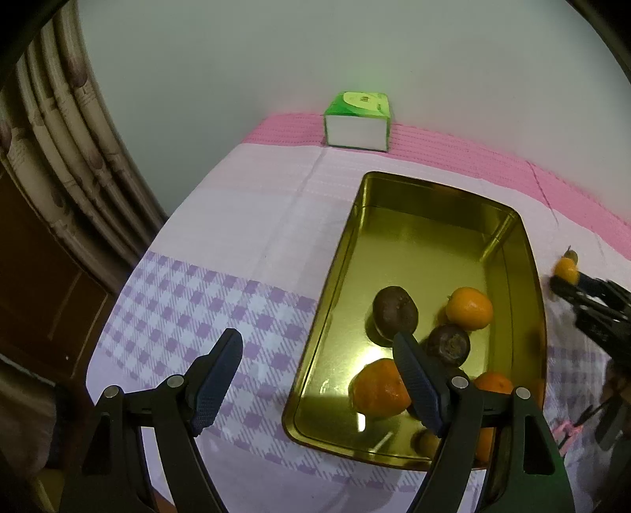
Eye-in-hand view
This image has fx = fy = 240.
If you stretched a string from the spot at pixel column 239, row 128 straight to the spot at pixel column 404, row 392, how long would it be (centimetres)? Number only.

61

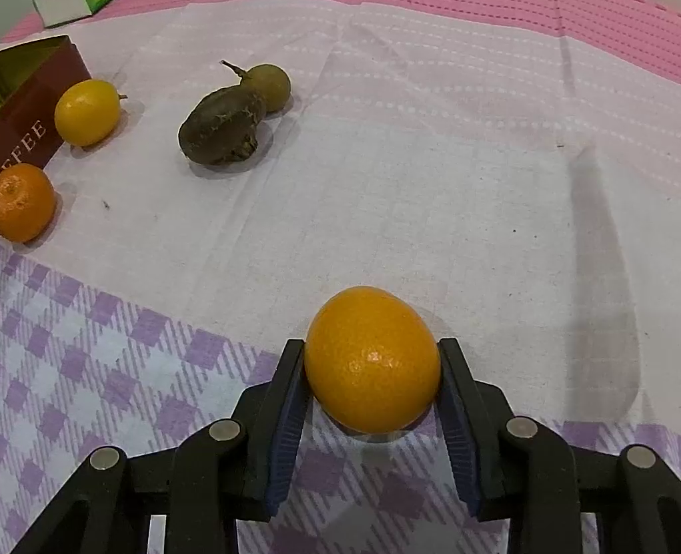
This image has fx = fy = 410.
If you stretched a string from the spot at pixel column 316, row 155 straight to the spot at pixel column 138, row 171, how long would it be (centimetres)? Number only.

9

